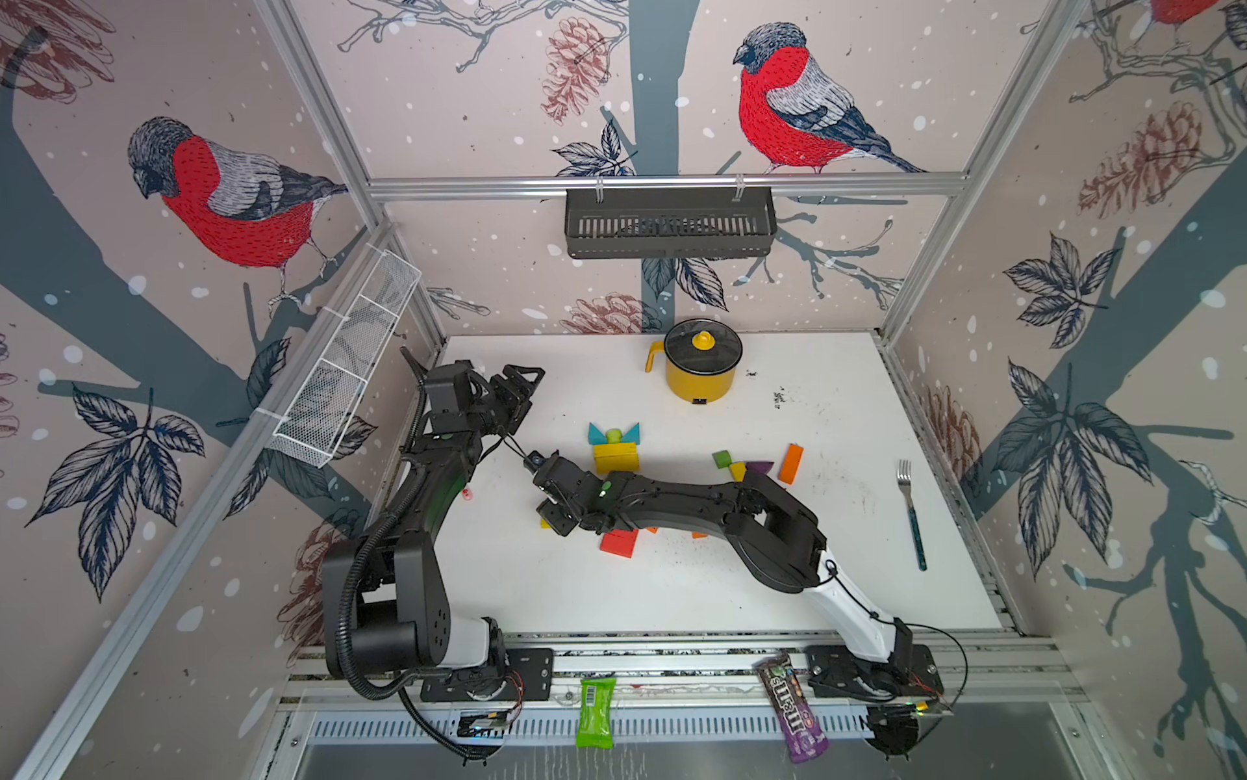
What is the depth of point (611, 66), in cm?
81.8
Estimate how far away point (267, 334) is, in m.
0.734
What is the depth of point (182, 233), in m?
0.600
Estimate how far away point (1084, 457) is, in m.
0.690
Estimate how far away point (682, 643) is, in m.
0.788
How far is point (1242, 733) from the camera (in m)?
0.534
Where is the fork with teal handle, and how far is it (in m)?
(904, 467), 0.962 m
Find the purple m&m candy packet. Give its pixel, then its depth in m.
(806, 740), 0.682 m
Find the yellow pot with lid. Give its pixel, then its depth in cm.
(703, 355), 110.1 cm
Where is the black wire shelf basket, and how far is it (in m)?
(637, 222), 1.075 m
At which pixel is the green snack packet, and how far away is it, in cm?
(597, 695), 71.6 cm
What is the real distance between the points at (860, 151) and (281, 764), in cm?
140.3
